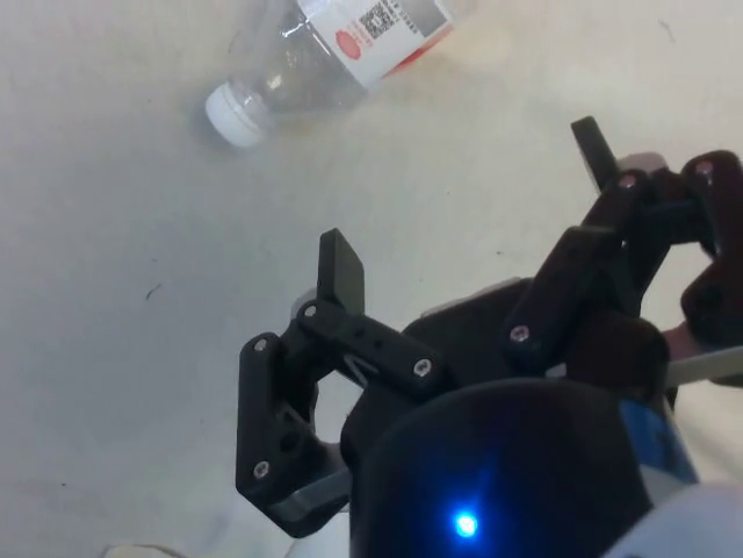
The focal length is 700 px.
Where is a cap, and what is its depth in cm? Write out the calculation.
Location: (236, 127)
Endpoints: (212, 93), (251, 145)
Span in pixels = √((251 - 212)² + (145 - 93)²) = 65 px
True span ≈ 3.0 cm
Depth = focal length · true span / span in pixels = 700 · 3.0 / 65 = 32.3 cm
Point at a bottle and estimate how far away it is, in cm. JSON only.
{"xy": [320, 52], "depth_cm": 30.9}
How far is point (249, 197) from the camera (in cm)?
42.0
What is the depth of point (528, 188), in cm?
43.4
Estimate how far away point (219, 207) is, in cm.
42.2
